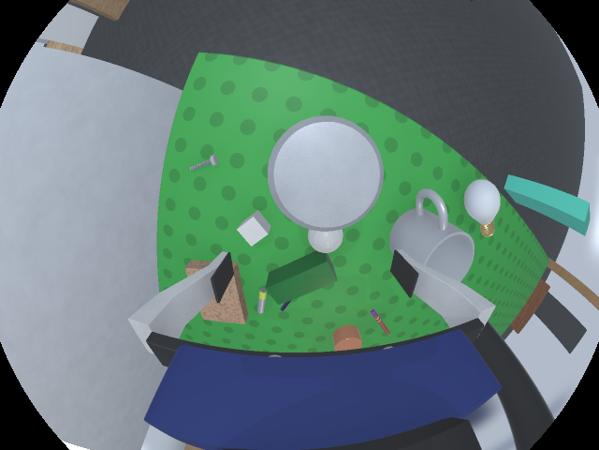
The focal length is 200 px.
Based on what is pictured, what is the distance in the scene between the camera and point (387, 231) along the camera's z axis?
24.5 centimetres

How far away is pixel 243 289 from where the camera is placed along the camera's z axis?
277 mm

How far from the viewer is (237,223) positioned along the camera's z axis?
24.2 centimetres

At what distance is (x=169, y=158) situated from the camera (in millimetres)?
210

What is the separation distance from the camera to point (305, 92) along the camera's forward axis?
188mm

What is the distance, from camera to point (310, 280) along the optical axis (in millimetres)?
228

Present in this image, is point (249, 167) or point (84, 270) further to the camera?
point (84, 270)

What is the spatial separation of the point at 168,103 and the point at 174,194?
47.5cm

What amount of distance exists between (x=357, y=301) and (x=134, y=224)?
2.219 ft

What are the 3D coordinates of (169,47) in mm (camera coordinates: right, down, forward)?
(-759, -1039, 657)

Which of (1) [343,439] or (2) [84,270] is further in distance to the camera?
(2) [84,270]

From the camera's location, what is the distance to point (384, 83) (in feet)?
2.550

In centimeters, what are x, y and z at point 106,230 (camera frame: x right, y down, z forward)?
(-53.0, 1.4, 36.6)

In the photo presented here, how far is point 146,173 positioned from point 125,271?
1.108 feet

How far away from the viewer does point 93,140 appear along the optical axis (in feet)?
0.778

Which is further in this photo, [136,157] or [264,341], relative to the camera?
[136,157]

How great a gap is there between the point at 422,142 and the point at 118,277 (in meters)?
0.832
